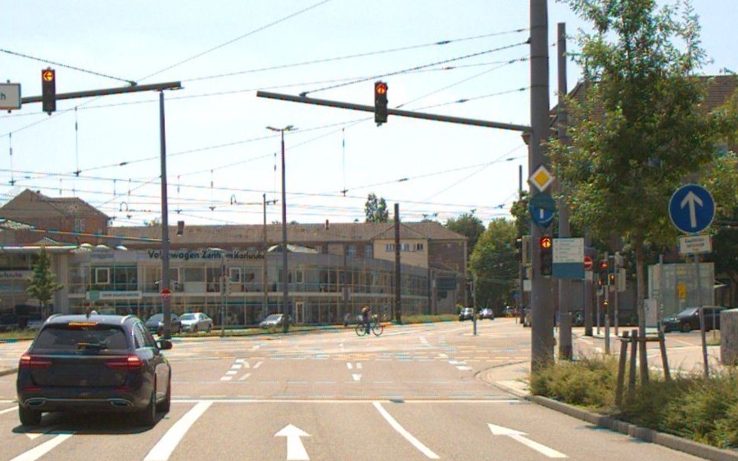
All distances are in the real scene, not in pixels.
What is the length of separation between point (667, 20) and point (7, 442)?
11.6 m

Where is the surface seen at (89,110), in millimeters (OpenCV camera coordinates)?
(-6808, -2766, 32333)

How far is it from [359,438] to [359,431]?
95 centimetres

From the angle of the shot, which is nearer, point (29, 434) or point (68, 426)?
point (29, 434)

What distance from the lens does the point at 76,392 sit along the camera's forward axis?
17.3m

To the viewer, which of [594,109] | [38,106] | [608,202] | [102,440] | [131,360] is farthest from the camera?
[38,106]

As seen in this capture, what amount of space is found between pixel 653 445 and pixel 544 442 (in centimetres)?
133

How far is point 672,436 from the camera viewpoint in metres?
16.0

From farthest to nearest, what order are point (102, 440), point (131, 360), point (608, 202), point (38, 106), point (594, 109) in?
point (38, 106) > point (594, 109) > point (608, 202) > point (131, 360) > point (102, 440)

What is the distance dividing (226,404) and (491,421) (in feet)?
18.0

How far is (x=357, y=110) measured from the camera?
28300mm

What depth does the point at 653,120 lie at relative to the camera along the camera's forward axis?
20.7 meters

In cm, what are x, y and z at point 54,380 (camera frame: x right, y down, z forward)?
(-416, 188, 1735)

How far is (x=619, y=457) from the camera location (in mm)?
14454

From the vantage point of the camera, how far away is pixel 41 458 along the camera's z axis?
1394cm

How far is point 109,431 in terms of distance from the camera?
1749 cm

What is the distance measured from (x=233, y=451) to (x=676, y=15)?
10.2 m

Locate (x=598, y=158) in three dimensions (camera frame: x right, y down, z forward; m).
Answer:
(3.47, -1.03, 20.20)

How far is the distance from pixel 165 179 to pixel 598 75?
57.6 metres

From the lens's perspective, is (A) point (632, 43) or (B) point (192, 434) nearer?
(B) point (192, 434)

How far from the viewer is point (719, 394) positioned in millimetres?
15832

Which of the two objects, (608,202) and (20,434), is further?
(608,202)

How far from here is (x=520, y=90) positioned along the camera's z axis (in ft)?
96.3
